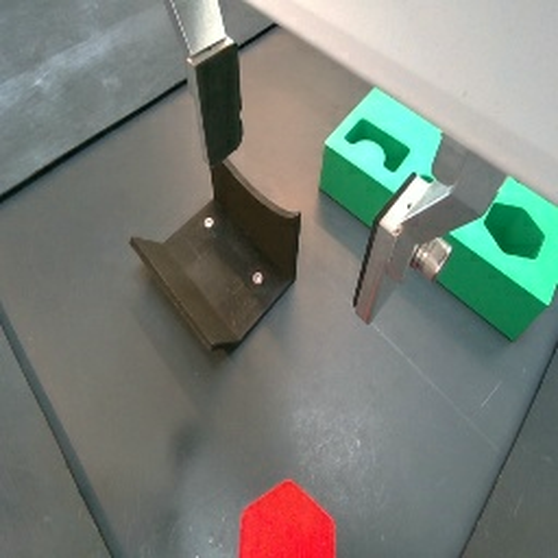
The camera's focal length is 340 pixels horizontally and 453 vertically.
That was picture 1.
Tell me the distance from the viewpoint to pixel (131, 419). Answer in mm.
282 mm
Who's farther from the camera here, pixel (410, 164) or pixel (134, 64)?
Pixel (134, 64)
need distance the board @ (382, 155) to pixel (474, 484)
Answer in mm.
238 mm
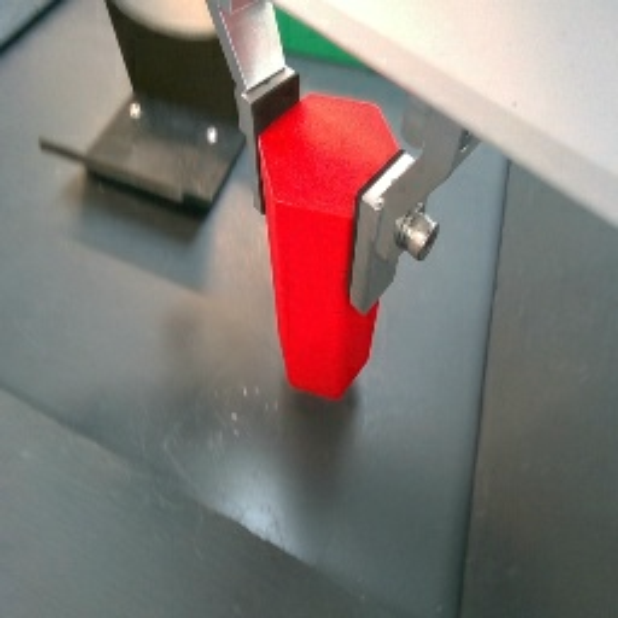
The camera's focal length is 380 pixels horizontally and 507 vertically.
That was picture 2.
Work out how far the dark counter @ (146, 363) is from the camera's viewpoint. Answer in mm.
234 mm
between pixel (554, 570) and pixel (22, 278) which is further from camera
Pixel (22, 278)
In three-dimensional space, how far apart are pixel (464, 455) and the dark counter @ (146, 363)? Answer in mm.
192 mm
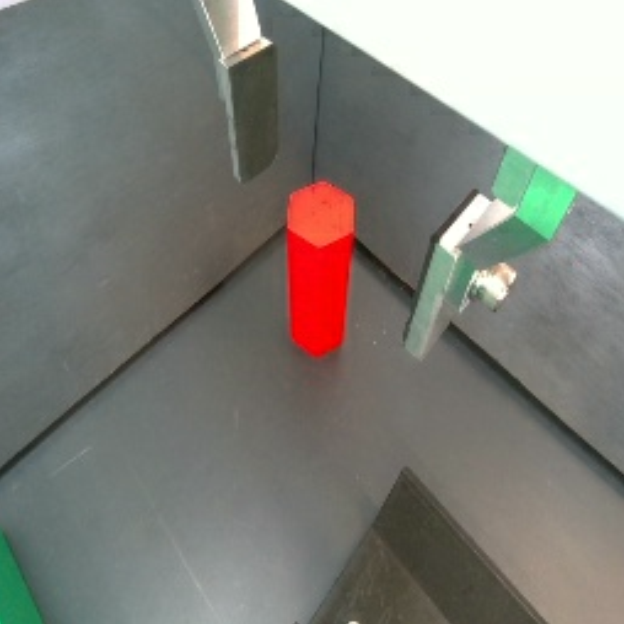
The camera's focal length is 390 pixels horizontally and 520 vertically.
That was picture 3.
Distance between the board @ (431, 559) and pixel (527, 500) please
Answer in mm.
90 mm
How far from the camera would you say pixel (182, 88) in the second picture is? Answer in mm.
317 mm
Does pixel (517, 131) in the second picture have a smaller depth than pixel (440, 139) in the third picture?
Yes
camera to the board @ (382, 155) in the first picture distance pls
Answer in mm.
351 mm
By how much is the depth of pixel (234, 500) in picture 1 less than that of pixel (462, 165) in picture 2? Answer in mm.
46 mm
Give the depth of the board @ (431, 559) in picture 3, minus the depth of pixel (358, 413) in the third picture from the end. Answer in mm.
-47 mm
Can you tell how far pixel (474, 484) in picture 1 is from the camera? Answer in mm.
263 mm
